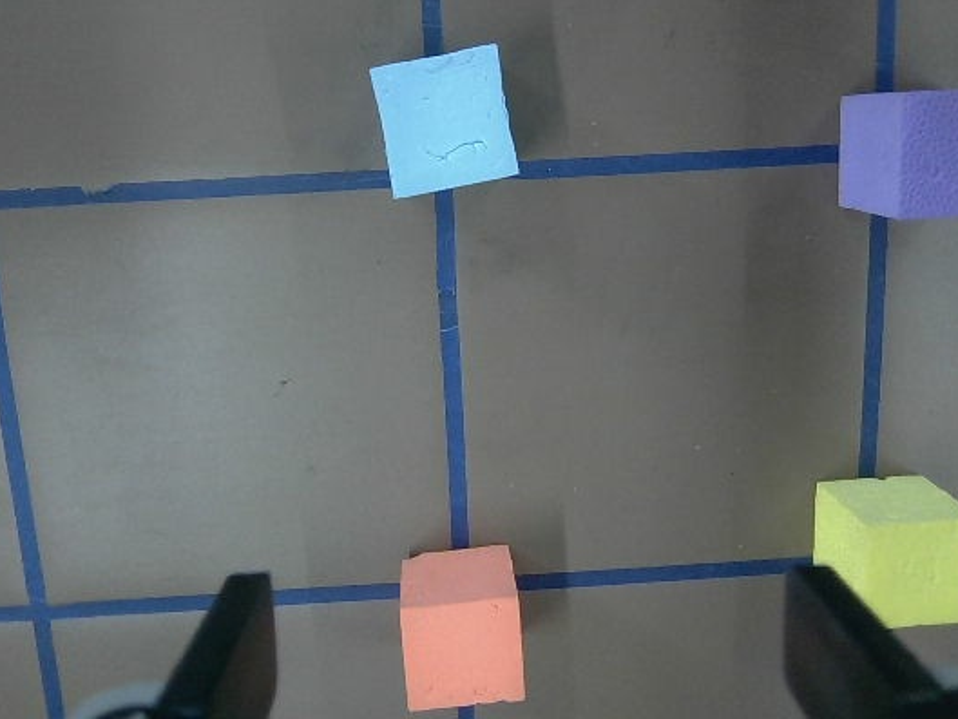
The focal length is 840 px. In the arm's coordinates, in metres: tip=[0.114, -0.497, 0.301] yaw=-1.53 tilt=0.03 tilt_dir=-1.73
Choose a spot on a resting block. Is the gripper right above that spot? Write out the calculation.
Resting block: at (899, 538)
Going straight down, the gripper lands at: (468, 325)
Error right in the image: about 0.217 m
Error up in the image: about -0.108 m
Image right, in the arm's axes = (cos(yaw), sin(yaw)) = (cos(-1.53), sin(-1.53)) = (0.041, -0.999)
Image up, in the arm's axes = (-sin(yaw), cos(yaw)) = (0.999, 0.041)
Move = error right * image right + error up * image up = 0.217 * (0.041, -0.999) + (-0.108) * (0.999, 0.041) = (-0.099, -0.221) m
Goal = tip + move = (0.114, -0.497) + (-0.099, -0.221) = (0.015, -0.718) m
Distance to move = sqrt((-0.099)^2 + (-0.221)^2) = 0.242 m
Lined up (within 0.02 m)? 0.242 >= 0.02, so no
